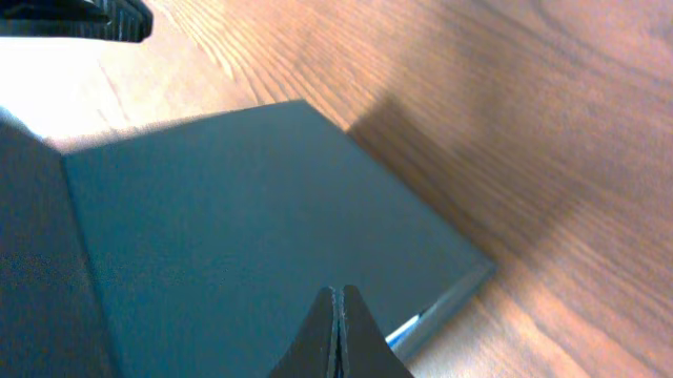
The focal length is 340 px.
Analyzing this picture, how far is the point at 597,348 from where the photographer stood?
0.225m

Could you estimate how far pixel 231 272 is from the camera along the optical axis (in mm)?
193

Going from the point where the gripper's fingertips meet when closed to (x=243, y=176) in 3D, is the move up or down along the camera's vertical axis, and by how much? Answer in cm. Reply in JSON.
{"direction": "up", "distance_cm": 4.2}

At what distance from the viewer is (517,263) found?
0.260 m

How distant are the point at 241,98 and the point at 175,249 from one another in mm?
330

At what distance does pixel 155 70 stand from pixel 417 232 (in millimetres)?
622

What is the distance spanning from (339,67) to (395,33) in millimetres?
74

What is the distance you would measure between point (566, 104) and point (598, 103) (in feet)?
0.068

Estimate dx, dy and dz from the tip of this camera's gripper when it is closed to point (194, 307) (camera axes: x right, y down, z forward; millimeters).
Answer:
(-73, 28, 83)

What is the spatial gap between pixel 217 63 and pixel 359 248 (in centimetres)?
44.4

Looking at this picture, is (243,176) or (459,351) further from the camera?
(459,351)

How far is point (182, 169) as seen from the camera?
0.781 feet

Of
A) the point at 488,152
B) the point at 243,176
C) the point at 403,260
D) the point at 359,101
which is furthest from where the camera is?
the point at 359,101

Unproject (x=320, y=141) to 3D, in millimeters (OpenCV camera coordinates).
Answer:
(-11, -38, 281)

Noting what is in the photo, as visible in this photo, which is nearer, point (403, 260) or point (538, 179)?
point (403, 260)

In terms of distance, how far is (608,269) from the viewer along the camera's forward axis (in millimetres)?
232

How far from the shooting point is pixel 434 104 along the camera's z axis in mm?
326

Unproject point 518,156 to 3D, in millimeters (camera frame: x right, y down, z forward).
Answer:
(151, -25, 277)

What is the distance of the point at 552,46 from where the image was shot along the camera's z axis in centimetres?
28.2

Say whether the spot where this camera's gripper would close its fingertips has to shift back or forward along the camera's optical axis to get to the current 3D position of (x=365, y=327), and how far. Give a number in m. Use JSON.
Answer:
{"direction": "back", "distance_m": 0.023}

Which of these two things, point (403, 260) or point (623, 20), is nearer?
point (403, 260)

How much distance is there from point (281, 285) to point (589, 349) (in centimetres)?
21.2

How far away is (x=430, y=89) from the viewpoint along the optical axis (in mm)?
332

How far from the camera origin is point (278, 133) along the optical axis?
279 mm

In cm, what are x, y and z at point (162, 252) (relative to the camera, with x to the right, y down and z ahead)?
(-9.9, 3.8, 19.6)

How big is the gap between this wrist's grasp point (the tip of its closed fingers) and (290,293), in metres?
0.101

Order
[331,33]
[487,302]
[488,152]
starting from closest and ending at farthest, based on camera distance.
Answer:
[487,302], [488,152], [331,33]
